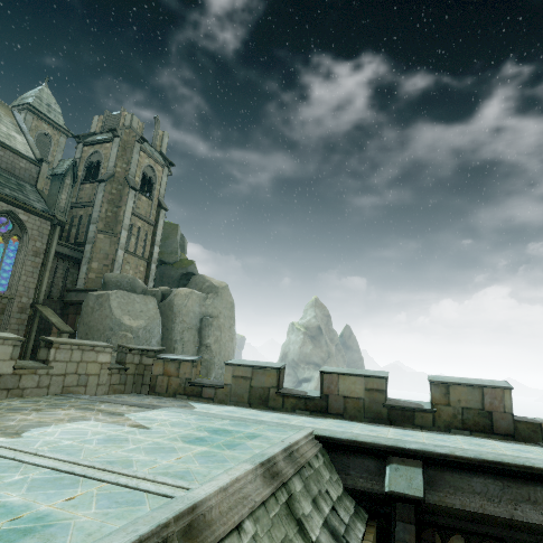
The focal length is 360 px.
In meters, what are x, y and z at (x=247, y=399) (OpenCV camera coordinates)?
(-0.86, 4.76, 13.37)

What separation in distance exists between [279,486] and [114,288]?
2468cm

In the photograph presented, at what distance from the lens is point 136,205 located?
31606 millimetres

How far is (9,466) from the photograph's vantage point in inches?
189

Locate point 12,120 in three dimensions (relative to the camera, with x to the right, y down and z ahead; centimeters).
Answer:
(-2187, -1278, 3088)

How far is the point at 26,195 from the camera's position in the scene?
83.8ft

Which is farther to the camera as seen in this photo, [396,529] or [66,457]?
[396,529]

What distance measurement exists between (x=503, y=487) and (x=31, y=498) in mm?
8301

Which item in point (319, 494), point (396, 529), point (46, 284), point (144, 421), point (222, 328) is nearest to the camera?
point (319, 494)

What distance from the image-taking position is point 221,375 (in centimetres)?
3123

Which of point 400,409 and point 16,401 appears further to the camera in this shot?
point 400,409

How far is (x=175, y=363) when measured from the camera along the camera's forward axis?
14839 millimetres

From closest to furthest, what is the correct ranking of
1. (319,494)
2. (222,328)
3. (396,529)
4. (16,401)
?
1. (319,494)
2. (396,529)
3. (16,401)
4. (222,328)

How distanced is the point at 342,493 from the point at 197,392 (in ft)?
25.5

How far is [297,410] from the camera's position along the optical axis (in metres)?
12.6

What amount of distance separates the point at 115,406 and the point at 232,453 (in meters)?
5.60

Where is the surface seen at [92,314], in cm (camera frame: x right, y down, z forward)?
(-1248, 299, 2533)

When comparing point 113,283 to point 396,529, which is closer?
point 396,529

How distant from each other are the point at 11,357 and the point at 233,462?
8.48 metres

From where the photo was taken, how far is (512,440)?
10280mm

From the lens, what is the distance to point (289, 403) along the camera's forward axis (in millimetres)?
12797

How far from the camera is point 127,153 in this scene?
31.5 metres

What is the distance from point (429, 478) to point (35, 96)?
163 feet
